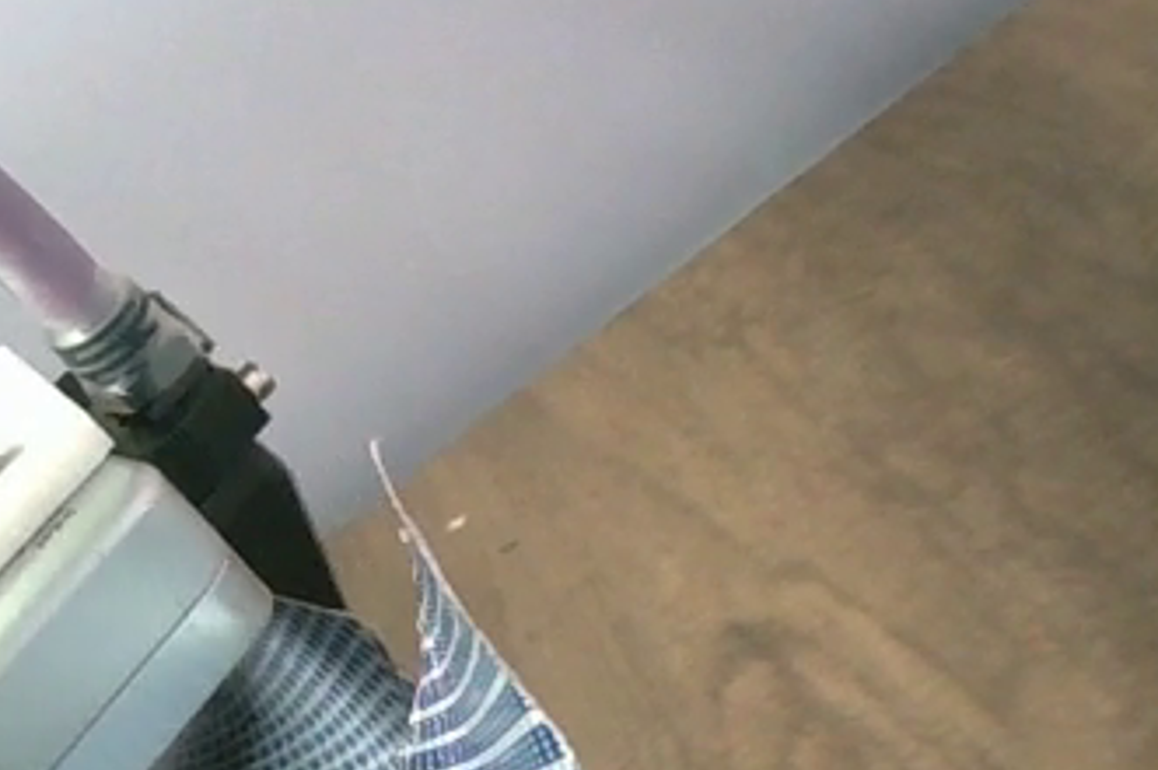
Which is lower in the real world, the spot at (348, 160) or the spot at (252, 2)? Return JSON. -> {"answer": "spot at (348, 160)"}
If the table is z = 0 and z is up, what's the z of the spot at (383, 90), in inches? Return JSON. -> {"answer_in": 5.0}
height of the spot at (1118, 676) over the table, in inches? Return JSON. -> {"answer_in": 0.0}
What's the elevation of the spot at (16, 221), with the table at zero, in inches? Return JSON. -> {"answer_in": 13.0}
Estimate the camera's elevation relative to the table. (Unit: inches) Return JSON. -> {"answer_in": 14.8}
